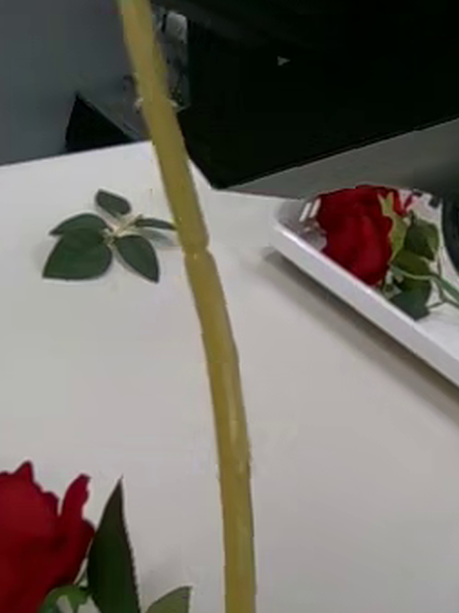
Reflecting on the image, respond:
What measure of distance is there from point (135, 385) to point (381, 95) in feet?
1.334

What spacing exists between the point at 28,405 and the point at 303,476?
192 mm

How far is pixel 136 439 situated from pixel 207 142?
1.111 feet

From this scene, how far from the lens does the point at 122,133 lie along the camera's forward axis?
2247 millimetres

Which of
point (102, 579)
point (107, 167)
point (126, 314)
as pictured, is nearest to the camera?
point (102, 579)

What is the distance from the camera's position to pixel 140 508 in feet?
1.355

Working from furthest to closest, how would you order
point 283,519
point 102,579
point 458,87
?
point 283,519, point 102,579, point 458,87

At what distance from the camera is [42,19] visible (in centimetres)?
331.2

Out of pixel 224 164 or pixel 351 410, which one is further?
pixel 351 410

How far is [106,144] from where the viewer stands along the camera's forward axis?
7.549 feet

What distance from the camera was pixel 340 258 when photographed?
0.701 m

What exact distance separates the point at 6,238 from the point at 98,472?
0.233m

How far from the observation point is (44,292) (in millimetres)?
537

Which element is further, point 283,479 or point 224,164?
point 283,479

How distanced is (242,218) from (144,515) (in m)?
0.422

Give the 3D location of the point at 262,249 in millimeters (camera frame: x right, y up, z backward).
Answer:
(34, 57, -733)

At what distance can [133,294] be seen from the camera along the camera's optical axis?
0.580 m

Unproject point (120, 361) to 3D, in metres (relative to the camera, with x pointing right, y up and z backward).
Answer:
(-0.077, -0.040, -0.510)

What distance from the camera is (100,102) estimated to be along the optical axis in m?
2.370

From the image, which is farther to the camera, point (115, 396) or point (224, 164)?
point (115, 396)

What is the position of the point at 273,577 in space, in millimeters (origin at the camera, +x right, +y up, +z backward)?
(26, -161, -410)

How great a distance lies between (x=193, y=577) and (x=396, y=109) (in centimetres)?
33.7

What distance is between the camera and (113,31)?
11.746ft
